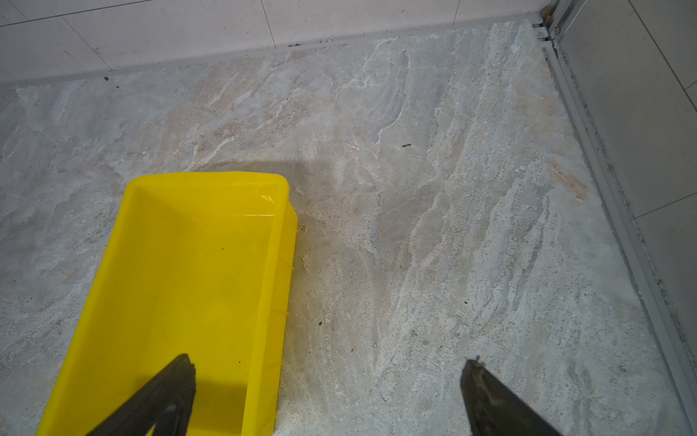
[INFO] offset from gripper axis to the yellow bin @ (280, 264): 5.4 centimetres left, 4.9 centimetres down.
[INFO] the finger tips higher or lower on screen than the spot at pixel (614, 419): Higher.
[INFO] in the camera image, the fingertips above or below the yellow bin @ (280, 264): Below.
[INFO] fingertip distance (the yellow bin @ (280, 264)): 15.5 centimetres.
